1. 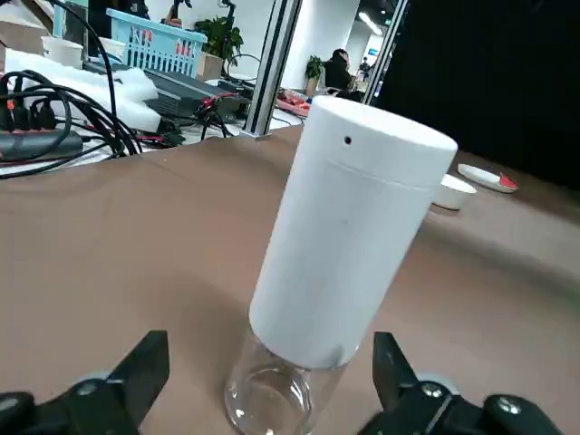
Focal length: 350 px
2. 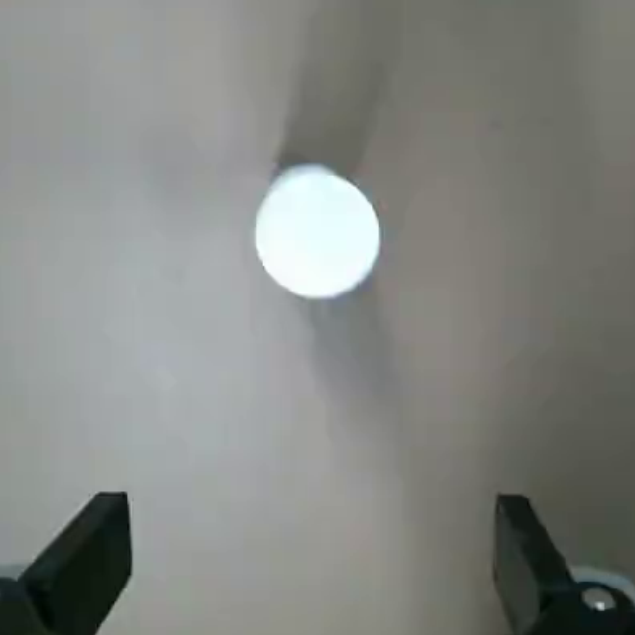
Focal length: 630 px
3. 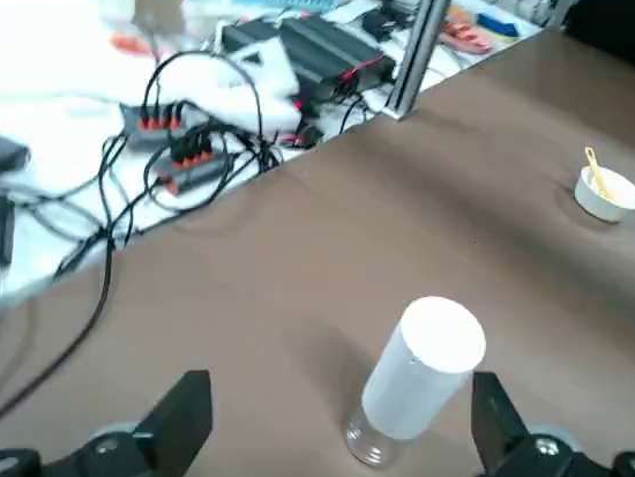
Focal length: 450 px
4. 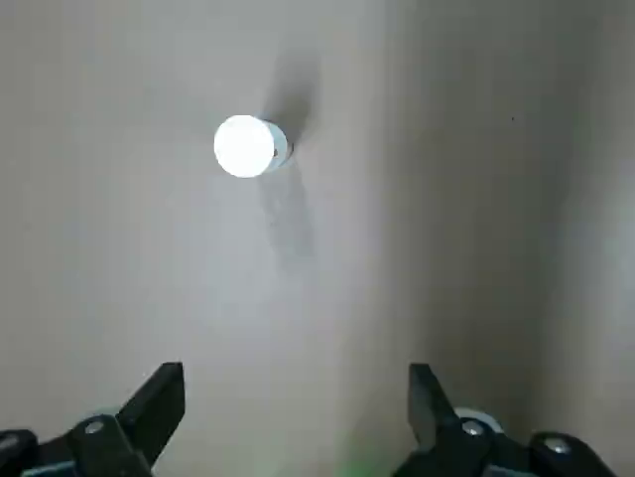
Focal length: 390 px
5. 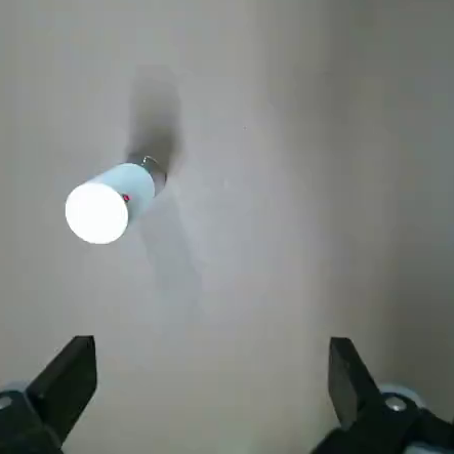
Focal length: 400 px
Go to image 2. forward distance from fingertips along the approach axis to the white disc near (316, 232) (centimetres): 16
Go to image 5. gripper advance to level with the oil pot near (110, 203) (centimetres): 21
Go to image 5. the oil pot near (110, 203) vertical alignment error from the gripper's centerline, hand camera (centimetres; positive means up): 3
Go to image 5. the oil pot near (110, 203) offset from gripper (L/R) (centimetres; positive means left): 11
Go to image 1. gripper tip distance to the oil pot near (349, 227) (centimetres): 6
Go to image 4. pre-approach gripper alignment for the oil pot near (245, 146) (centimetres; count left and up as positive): (7, 12)
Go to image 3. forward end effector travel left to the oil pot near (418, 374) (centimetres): 14
